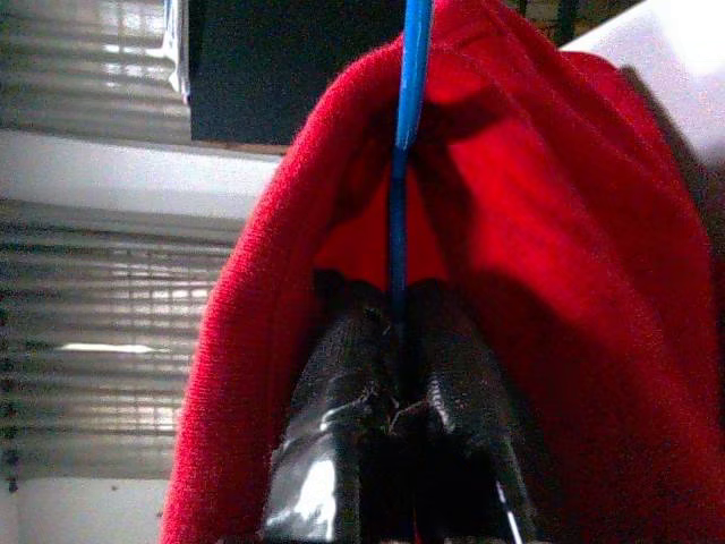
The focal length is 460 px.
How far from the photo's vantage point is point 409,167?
110 mm

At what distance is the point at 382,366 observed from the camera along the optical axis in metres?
0.064

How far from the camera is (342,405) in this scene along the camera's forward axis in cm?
5.8

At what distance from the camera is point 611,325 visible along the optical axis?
81 millimetres

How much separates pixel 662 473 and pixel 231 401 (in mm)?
66

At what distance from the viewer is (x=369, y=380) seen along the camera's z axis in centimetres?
6.1

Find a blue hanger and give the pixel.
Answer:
(408, 102)

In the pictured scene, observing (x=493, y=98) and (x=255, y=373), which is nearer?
(x=255, y=373)

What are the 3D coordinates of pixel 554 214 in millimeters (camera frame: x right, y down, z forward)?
(39, -10, 91)

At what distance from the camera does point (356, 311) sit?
0.073 meters

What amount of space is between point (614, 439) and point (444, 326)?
0.034 meters

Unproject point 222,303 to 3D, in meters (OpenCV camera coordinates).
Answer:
(-0.021, 0.006, 0.067)

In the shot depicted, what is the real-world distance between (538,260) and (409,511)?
55 millimetres

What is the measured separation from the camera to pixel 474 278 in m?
0.102

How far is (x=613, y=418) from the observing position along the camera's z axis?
0.249ft

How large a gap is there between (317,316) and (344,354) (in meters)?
0.017
